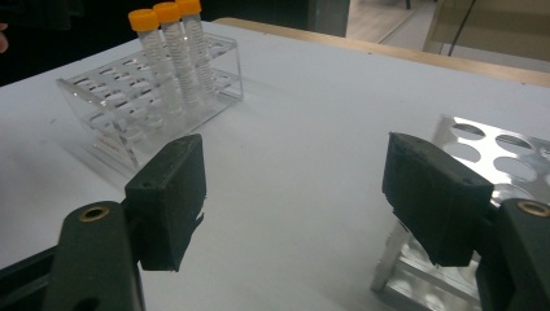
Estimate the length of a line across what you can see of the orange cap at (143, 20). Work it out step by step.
True span ≈ 2.0 cm
Edges: (130, 20), (157, 20)
Apparent span = 157 - 130 = 27 px
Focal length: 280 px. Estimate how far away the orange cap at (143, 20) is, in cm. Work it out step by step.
Distance = focal length · true span / apparent span = 280 · 2.0 / 27 = 20.7 cm
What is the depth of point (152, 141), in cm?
26.8
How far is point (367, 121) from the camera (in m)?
0.31
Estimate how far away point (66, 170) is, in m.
0.27
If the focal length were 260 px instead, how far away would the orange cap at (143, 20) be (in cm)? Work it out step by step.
Distance = focal length · true span / apparent span = 260 · 2.0 / 27 = 19.3 cm
